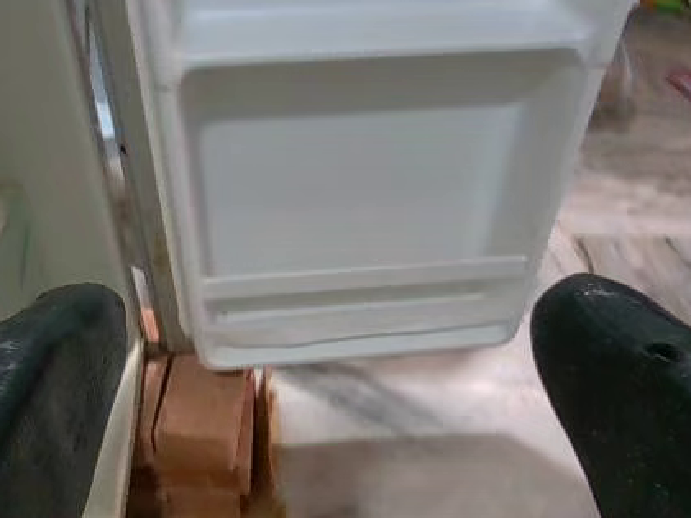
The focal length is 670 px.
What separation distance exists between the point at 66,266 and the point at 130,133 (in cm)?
17.2

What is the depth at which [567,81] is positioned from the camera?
499 millimetres

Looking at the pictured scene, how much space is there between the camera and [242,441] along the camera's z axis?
807 mm

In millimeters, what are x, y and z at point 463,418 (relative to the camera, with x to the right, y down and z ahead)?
(177, 244, 1016)

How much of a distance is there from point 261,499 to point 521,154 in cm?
54.7

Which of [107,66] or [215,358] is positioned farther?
[215,358]

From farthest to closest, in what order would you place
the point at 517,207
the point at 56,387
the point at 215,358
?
1. the point at 215,358
2. the point at 517,207
3. the point at 56,387

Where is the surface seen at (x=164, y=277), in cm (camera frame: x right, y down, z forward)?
(-19.3, 2.1, 69.7)

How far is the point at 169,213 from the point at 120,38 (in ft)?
0.492

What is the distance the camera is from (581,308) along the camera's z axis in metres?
0.093

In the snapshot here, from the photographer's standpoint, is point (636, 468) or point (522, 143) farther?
point (522, 143)

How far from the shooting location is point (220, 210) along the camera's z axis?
592 mm

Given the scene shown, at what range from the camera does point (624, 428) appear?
8.2 centimetres

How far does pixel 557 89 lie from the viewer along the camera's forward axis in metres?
0.506

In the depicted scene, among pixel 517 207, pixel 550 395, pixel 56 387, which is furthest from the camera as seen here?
pixel 517 207

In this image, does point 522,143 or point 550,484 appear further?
point 550,484

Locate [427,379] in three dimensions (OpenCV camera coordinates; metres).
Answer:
(0.129, 0.194, 1.067)

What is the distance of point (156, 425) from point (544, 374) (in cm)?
71.4

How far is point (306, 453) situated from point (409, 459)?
149 millimetres

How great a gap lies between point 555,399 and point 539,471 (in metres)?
0.940

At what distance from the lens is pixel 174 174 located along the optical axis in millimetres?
550

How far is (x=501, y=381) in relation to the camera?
3.536 ft

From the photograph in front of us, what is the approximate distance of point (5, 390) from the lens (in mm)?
63
